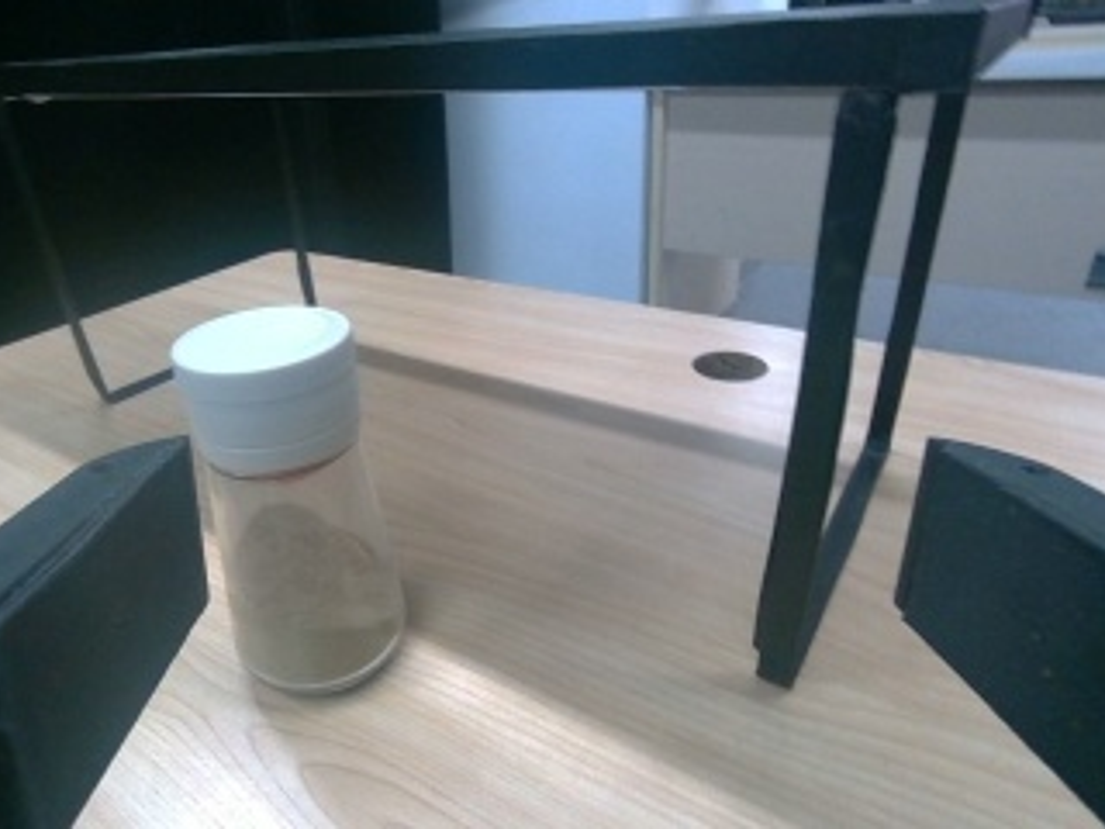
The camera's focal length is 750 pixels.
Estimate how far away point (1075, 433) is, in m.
0.49
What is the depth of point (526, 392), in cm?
61.1
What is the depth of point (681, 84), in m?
0.24
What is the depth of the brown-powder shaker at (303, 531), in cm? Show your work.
True span: about 16.6 cm
Edges: (253, 308), (339, 689)
Span in pixels = sqrt((339 - 253)^2 + (689 - 308)^2) = 391 px
Depth = focal length * true span / span in pixels = 750 * 16.6 / 391 = 31.8 cm
